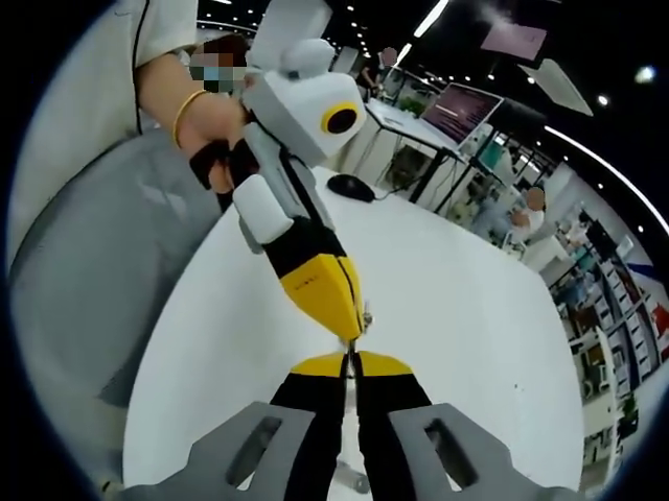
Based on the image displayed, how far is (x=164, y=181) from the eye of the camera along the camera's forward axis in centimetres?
19.9

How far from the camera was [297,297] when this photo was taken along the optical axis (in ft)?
0.340

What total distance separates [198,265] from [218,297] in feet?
0.185

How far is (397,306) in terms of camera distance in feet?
1.048

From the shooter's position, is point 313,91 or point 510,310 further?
point 510,310

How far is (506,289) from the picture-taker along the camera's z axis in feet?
1.622

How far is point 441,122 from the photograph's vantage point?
2.000 feet

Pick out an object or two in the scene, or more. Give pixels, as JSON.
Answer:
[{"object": "cotter pin", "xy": [367, 319]}]

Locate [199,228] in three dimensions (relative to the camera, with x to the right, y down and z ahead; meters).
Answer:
(-0.208, -0.039, 0.265)

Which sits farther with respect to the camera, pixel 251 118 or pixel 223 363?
pixel 223 363

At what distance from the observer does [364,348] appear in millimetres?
254

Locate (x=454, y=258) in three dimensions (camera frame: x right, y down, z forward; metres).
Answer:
(0.256, 0.007, 0.477)

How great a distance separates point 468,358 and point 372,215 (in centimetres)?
33.5

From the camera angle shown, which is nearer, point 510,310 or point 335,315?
point 335,315

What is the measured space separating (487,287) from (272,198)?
534 millimetres

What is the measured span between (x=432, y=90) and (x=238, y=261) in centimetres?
558.9

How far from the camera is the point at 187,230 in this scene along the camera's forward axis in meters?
0.245

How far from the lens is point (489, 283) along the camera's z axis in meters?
0.474
